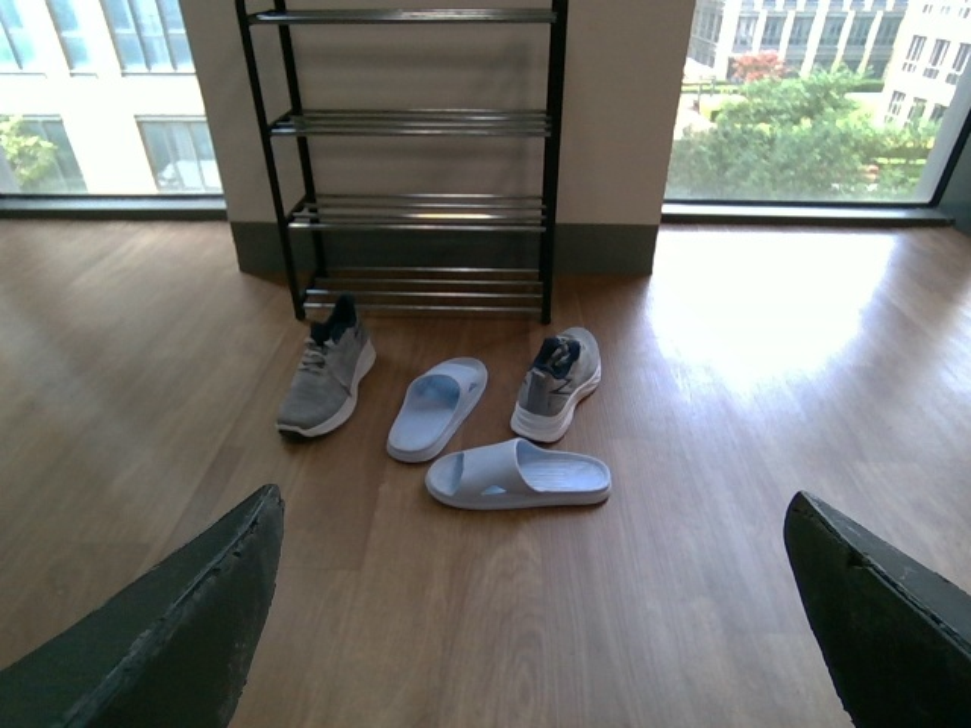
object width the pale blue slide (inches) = 4.2
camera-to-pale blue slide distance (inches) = 36.5
